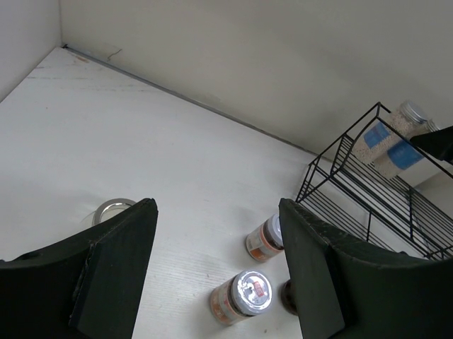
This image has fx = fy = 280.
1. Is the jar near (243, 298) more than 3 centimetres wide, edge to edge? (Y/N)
Y
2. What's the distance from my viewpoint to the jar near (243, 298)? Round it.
It's 37 centimetres away.
